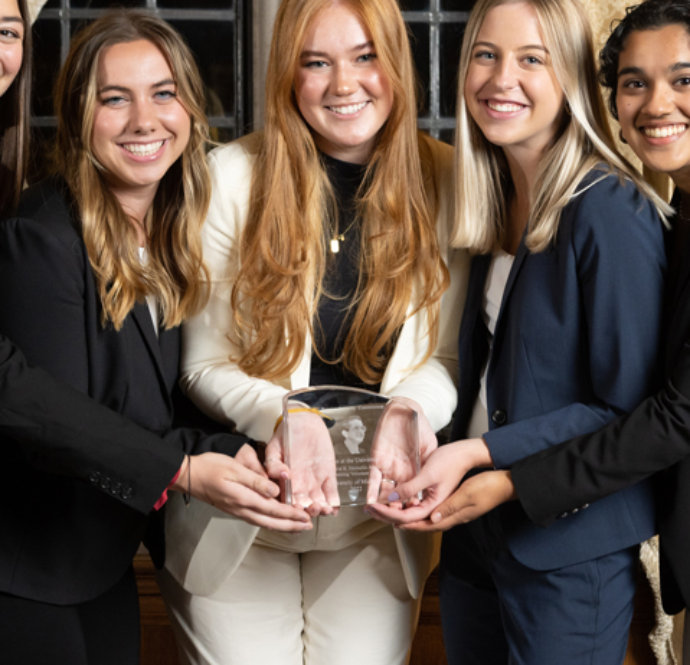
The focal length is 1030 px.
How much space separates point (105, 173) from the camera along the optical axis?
1.86 m

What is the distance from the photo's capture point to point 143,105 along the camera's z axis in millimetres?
1806

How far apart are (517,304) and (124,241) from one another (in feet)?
2.27

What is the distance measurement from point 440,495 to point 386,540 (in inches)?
11.6

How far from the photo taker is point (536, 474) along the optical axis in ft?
5.52

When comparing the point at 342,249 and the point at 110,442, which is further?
the point at 342,249

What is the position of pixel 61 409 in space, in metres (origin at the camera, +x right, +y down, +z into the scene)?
(-0.43, 0.12, 1.57)

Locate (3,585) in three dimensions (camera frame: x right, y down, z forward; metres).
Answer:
(-0.55, 0.41, 1.67)

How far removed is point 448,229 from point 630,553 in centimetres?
69

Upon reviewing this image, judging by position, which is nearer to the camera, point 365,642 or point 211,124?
point 365,642

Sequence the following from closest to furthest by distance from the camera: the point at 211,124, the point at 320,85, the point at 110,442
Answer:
the point at 110,442, the point at 320,85, the point at 211,124

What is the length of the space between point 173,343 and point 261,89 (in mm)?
1318

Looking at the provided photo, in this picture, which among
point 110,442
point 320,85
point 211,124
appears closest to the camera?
point 110,442

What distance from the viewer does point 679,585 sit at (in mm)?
1733

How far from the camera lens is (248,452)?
1.77 metres

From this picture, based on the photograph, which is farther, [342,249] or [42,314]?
[342,249]

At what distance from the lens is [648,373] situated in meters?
1.71

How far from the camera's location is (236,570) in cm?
194

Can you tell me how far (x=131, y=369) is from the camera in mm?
1769

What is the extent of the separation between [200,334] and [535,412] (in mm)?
641

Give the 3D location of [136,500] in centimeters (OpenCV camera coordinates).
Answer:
(-33, 27, 165)

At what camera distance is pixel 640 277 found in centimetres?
167

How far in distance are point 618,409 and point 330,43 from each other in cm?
85
